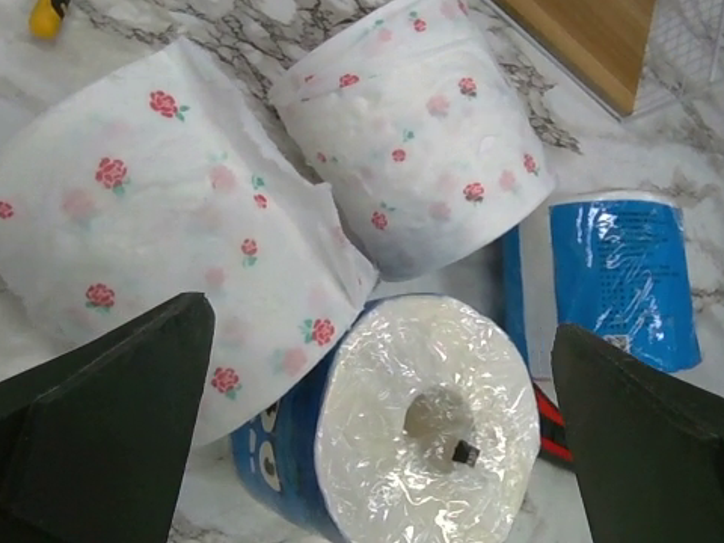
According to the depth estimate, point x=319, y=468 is 21 cm from the camera.
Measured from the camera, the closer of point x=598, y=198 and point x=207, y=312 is point x=207, y=312.
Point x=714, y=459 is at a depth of 7 cm.
